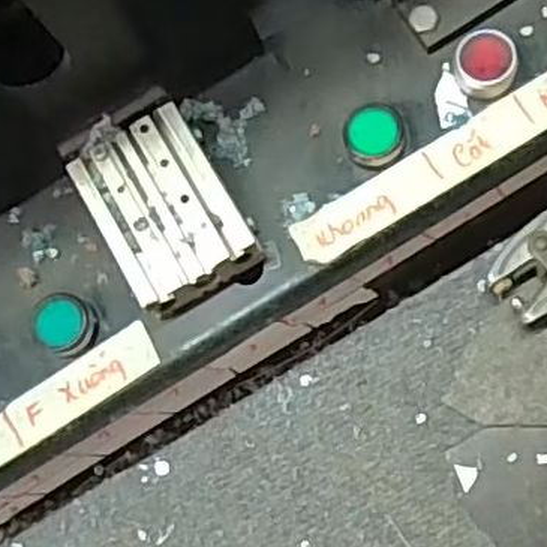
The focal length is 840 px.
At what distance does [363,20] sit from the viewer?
1.367ft

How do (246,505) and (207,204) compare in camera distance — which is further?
(246,505)

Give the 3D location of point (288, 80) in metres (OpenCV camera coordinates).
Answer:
(0.008, -0.093, 0.416)

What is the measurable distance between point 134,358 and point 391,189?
14.4 centimetres

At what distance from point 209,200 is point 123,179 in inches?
1.62

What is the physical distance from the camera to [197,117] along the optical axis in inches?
16.44

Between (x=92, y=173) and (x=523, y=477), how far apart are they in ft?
0.862

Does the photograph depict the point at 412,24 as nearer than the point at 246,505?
Yes

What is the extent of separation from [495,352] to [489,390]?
21 millimetres

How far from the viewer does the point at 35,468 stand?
0.414 m

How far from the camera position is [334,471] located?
1.460 ft

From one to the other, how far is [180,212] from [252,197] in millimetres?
39

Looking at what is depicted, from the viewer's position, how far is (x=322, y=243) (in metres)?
0.392

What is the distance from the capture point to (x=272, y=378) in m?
0.465

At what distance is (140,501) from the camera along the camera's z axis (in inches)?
18.23

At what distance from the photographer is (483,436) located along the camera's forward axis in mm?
431

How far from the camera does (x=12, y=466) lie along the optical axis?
40.6cm

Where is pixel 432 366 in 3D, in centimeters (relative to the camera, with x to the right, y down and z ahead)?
(8.6, 5.0, 44.5)

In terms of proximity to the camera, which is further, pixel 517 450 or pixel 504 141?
pixel 517 450

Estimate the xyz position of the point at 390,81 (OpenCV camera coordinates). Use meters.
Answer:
(0.056, -0.091, 0.405)

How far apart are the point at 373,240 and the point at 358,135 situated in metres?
0.048
